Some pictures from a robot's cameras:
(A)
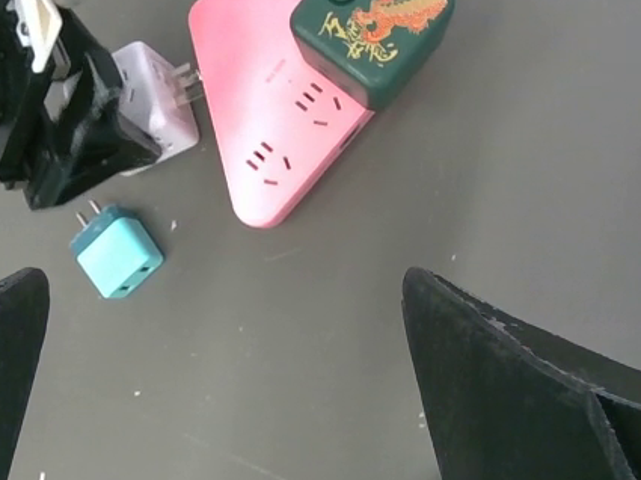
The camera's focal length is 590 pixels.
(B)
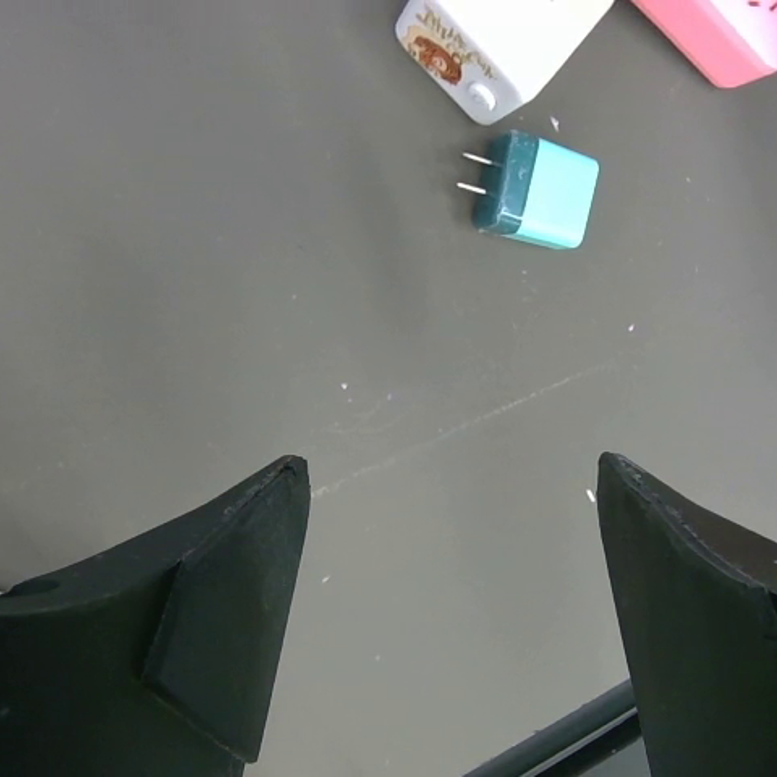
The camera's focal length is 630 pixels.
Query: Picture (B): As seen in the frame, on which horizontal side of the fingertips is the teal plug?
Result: right
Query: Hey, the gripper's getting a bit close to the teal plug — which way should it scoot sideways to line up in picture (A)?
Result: left
